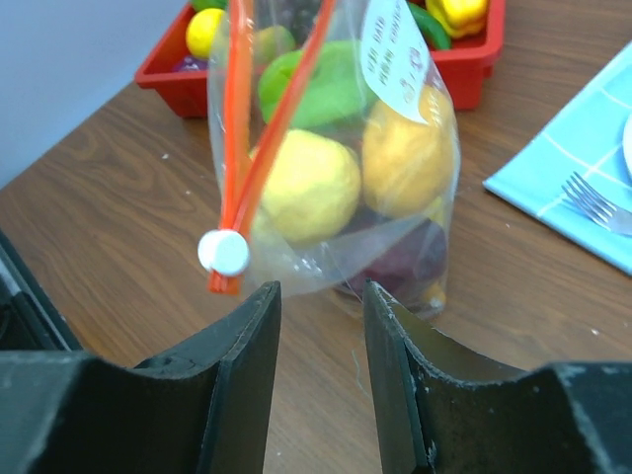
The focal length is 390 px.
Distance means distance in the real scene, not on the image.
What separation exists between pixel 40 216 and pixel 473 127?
563 millimetres

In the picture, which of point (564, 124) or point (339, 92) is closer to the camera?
point (339, 92)

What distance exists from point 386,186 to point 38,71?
2.069ft

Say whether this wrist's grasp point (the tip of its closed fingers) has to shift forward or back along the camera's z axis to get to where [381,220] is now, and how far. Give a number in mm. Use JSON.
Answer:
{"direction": "forward", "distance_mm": 64}

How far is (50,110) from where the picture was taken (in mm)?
609

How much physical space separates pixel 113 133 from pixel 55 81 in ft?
0.42

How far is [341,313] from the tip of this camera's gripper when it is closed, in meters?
0.19

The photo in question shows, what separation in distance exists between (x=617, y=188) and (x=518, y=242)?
0.10m

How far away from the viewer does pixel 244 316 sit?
105 mm

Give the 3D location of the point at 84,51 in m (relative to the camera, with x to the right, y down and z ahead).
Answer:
(-0.377, -0.301, 0.604)

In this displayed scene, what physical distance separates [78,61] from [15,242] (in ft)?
0.99

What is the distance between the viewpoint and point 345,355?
12.51 inches

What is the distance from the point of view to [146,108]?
596mm

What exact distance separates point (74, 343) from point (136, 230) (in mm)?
138

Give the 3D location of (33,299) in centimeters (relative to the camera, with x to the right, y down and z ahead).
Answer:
(-33.8, 6.6, 44.5)

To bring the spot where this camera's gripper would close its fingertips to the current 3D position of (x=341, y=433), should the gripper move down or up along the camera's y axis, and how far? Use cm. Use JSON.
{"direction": "down", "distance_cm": 12.4}

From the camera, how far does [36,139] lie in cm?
61.3

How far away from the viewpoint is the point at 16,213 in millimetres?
544

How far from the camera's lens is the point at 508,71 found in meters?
0.43

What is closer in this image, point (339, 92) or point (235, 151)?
point (235, 151)

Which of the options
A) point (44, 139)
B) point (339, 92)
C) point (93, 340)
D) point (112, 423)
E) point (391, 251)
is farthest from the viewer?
point (44, 139)

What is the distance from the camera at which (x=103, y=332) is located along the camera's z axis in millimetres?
396

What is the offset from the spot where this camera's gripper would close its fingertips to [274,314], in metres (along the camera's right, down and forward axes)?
(-0.015, 0.005, -0.024)

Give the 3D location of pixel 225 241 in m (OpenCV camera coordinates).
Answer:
(-0.035, -0.001, 0.137)

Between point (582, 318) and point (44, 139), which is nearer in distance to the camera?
point (582, 318)

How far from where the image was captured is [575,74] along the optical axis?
0.41 meters

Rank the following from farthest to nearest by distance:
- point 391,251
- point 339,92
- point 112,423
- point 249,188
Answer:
point 391,251 > point 339,92 > point 249,188 > point 112,423
